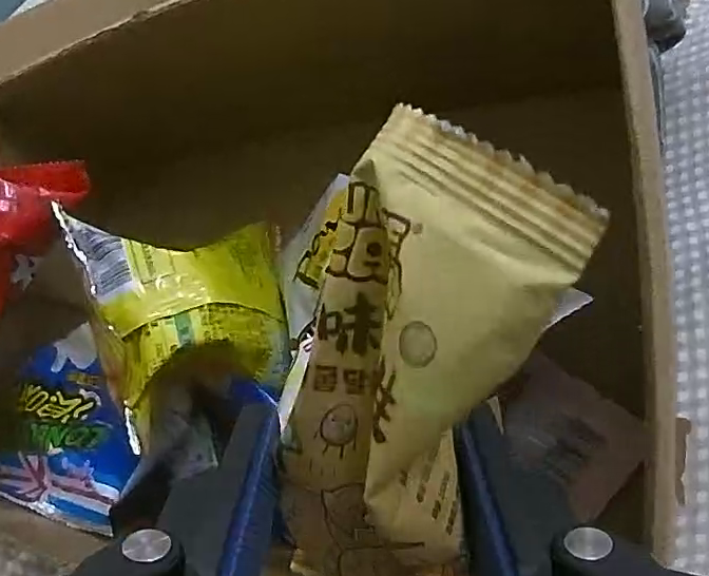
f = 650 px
quick check: the spot at pixel (207,300) or the tan snack bag at (442,275) closer to cam?
the tan snack bag at (442,275)
As seen in the photo, which lies farther from the camera: the spot at pixel (127,103) or the spot at pixel (439,294)?
the spot at pixel (127,103)
How far does the camera sit from the spot at pixel (595,484)? Roughly is fine.
193 millimetres
How far into the scene is the spot at pixel (351,472), counting from the camera? Roughly is fine.
102 millimetres
